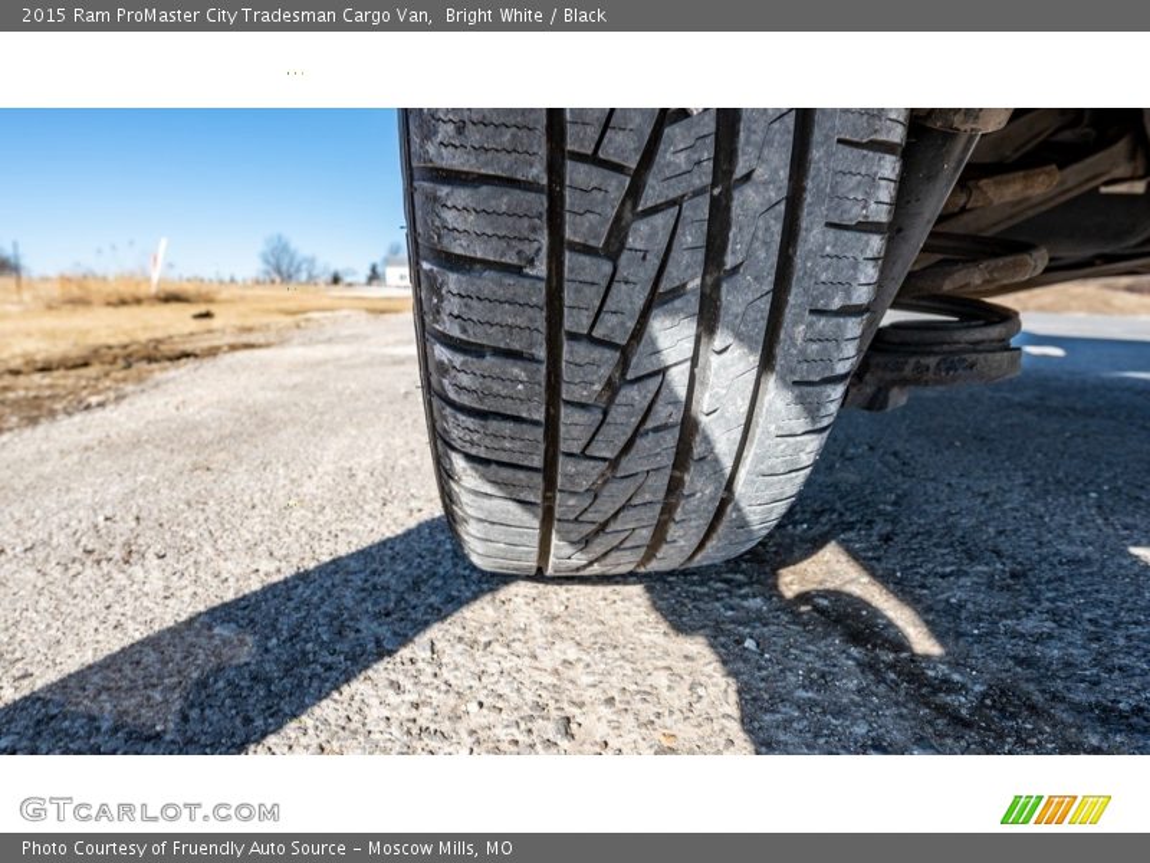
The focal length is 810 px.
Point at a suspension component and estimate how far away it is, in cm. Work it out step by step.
Position in the image: (936, 350)
Edges: (851, 381), (1018, 321)
Apparent size = √((1018 - 851)² + (381 - 321)²) = 177 px
Real size ≈ 13.2 cm
Depth = focal length · real size / apparent size = 810 · 13.2 / 177 = 60.4 cm
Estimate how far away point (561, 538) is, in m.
0.492
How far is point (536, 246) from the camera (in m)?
0.377
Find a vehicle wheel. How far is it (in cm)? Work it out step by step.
Position in the image: (638, 320)
Edges: (453, 527), (833, 112)
Apparent size = √((833 - 453)² + (527 - 112)²) = 563 px
Real size ≈ 27.8 cm
Depth = focal length · real size / apparent size = 810 · 27.8 / 563 = 40.0 cm
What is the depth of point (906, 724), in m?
0.440
